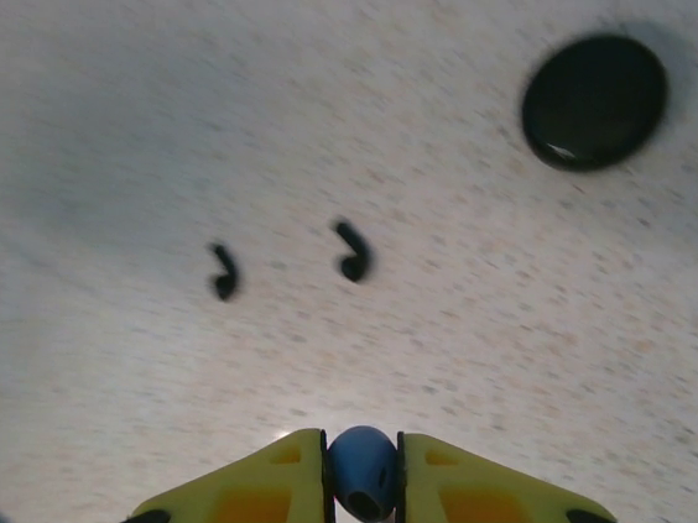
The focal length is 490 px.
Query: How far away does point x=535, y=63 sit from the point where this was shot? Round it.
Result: approx. 20 centimeters
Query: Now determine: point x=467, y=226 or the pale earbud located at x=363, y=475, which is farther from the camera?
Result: point x=467, y=226
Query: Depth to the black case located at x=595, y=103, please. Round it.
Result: approx. 17 centimeters
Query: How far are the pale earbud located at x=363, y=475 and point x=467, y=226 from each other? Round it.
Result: approx. 15 centimeters
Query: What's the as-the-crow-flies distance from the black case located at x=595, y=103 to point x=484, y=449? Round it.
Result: approx. 14 centimeters
